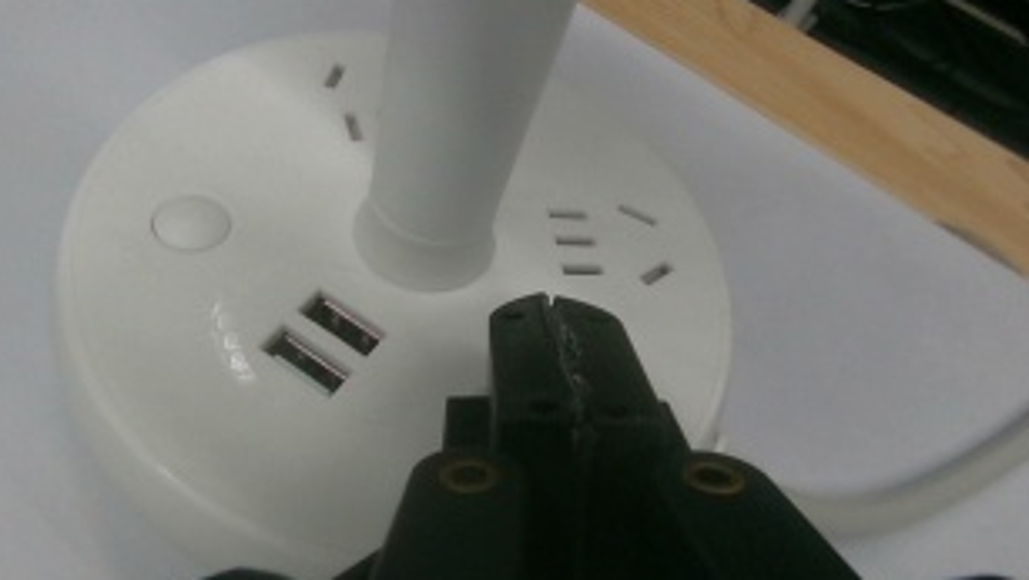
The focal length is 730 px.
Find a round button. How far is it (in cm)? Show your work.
Position in the image: (189, 226)
Edges: (152, 222), (229, 222)
Span in pixels = 229 - 152 = 77 px
True span ~ 1.2 cm
Depth = focal length * true span / span in pixels = 730 * 1.2 / 77 = 11.4 cm
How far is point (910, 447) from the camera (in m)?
0.164
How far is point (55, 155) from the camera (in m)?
0.155
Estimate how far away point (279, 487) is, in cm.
9.8
